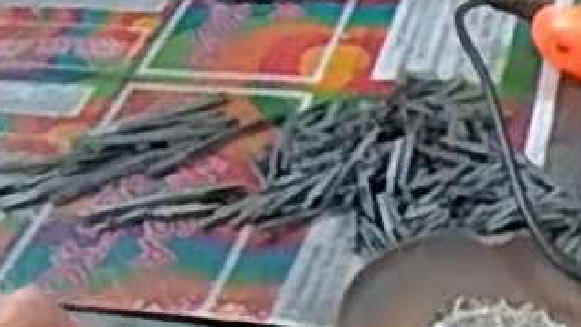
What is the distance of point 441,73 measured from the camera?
0.70 meters

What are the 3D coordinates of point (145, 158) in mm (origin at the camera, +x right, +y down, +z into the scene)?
(-73, -3, 655)

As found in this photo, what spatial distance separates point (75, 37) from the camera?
0.77 meters

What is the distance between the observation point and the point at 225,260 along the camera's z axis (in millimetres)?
589

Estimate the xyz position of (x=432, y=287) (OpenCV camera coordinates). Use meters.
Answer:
(0.059, 0.051, 0.536)

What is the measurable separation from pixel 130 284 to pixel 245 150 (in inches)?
4.33

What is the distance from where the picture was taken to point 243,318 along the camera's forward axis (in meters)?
0.56

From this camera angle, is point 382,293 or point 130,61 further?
point 130,61

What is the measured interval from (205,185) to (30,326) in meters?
0.20

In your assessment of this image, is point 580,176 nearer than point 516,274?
No

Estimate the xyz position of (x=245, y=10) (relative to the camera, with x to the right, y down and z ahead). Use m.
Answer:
(-0.027, -0.093, 0.775)

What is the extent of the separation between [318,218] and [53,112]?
18.3cm

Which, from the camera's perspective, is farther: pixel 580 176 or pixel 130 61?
pixel 130 61

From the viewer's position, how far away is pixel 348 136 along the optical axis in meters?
0.63

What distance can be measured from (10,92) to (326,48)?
0.588ft

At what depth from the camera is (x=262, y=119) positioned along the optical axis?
2.214 ft

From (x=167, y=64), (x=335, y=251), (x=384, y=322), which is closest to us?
(x=384, y=322)

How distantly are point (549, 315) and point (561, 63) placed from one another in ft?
0.63

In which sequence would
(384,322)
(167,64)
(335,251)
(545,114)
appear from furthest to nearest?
(167,64) → (545,114) → (335,251) → (384,322)

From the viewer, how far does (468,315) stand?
52.5 cm

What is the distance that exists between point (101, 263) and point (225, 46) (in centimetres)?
18.7

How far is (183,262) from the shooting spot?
1.944 feet

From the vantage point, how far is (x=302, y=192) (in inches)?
24.04
